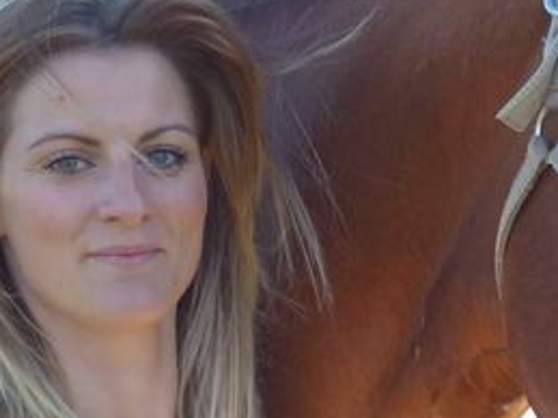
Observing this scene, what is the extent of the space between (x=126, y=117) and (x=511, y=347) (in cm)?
79

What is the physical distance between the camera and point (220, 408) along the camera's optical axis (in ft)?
11.5

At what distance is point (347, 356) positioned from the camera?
390cm

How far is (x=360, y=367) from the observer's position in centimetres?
390

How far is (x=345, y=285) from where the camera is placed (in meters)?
3.91

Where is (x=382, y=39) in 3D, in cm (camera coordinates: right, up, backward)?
(20, 32, -393)

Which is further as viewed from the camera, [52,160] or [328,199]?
[328,199]

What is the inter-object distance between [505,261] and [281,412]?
59cm

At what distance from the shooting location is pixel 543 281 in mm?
3525

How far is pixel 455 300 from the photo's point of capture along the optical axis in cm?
378

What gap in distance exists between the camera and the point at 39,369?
3263 mm

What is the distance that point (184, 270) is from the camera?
341cm

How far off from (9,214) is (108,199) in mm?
162

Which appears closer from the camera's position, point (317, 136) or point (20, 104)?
point (20, 104)

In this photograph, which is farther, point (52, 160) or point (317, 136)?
point (317, 136)

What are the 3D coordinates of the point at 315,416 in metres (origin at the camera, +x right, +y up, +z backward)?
(0.07, -0.39, -3.91)

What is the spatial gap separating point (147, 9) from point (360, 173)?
1.98 ft

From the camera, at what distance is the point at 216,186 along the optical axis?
3657 millimetres

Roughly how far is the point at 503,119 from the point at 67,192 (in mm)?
814

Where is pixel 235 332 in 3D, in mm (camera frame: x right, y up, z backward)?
(-74, -213, -3592)

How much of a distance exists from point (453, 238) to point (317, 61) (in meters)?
0.45
